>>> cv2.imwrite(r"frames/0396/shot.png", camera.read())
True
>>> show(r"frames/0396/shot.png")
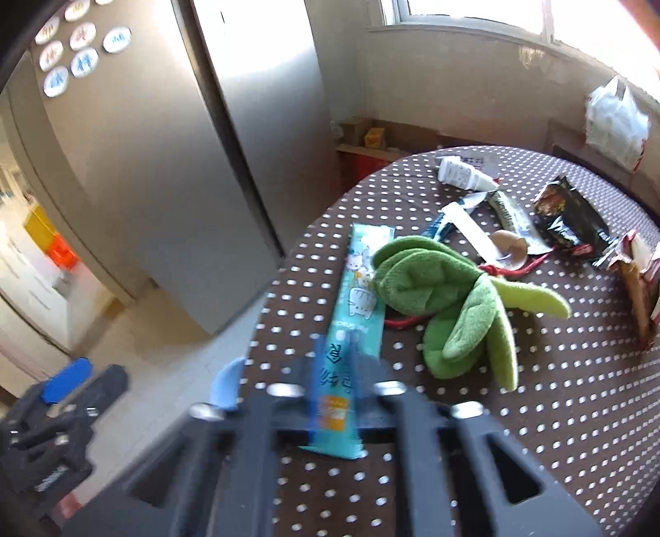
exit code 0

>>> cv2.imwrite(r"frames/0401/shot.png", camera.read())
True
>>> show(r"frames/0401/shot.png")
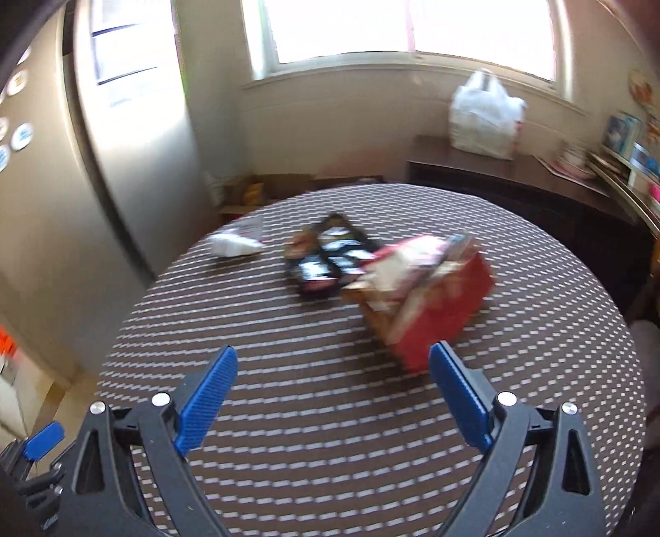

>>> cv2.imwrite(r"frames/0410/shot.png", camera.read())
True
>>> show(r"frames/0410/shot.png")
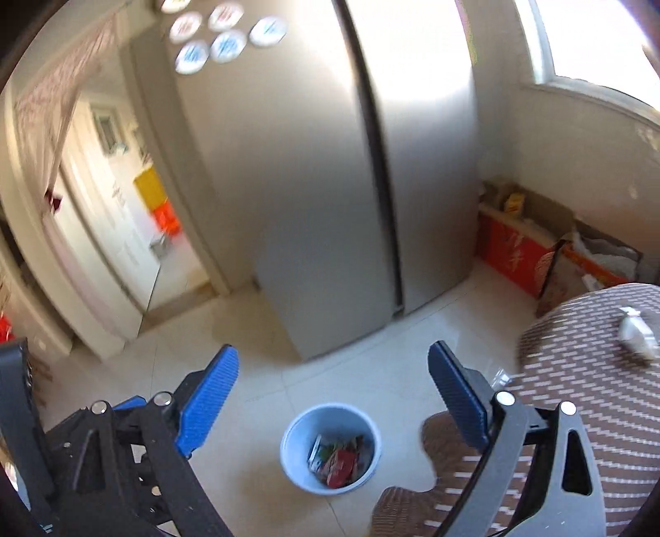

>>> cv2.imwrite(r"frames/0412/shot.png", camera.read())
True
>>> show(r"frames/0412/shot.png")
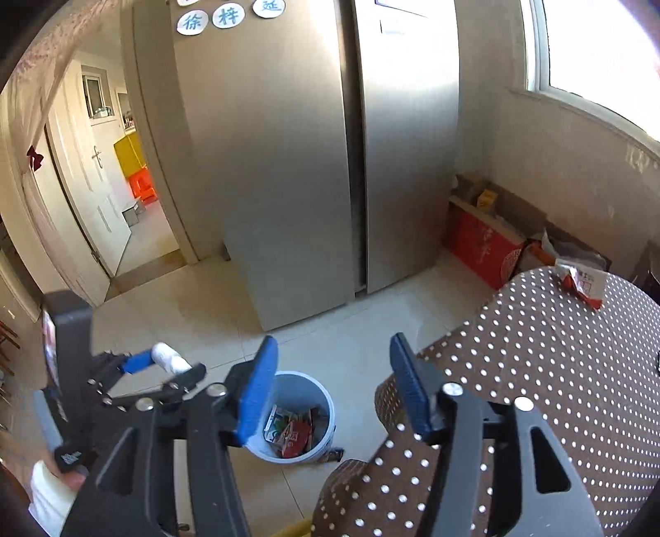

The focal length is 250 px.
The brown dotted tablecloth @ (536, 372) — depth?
about 0.126 meters
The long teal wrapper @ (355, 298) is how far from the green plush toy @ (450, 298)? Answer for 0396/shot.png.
about 0.052 meters
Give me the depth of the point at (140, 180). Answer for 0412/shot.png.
about 2.301 meters
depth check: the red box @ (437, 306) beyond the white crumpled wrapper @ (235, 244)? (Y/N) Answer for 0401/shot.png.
N
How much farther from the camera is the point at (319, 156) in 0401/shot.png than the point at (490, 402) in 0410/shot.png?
1.059 meters
